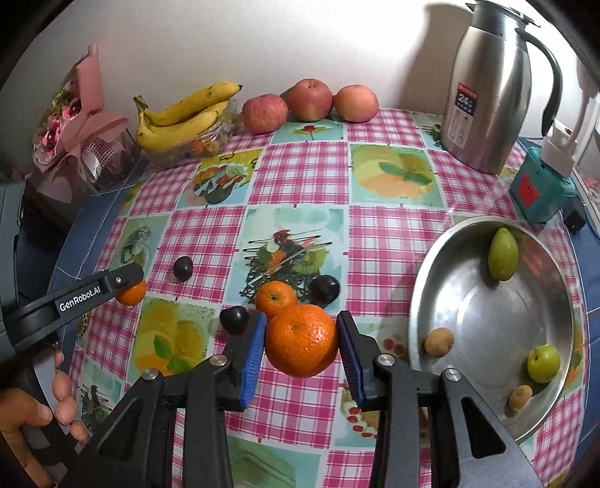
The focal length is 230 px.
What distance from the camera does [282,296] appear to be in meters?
0.19

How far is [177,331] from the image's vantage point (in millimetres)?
218

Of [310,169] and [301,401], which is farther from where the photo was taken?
[310,169]

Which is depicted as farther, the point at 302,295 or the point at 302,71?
the point at 302,71

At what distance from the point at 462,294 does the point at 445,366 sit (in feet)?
0.24

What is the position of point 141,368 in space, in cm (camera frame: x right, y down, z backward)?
(-18.5, 13.0, -20.2)

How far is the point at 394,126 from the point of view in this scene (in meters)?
0.32

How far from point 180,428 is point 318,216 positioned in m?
0.28

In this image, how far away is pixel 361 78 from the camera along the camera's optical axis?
0.31 metres

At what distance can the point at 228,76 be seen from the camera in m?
0.33

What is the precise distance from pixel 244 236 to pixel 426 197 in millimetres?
222

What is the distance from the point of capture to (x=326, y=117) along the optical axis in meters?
0.35

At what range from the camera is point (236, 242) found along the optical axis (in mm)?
257

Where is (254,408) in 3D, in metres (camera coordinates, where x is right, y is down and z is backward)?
(-0.040, 0.135, -0.172)

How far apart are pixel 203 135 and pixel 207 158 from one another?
5.7 cm

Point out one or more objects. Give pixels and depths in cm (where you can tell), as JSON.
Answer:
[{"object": "green pear-shaped fruit", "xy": [503, 254]}, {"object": "steel bowl", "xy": [480, 319], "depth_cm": 16.9}, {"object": "pink bouquet", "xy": [71, 124]}, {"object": "steel thermos jug", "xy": [488, 86]}, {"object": "green round fruit", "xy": [544, 363]}, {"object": "teal box", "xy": [540, 192]}]

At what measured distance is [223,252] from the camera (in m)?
0.25

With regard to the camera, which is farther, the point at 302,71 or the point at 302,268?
the point at 302,71
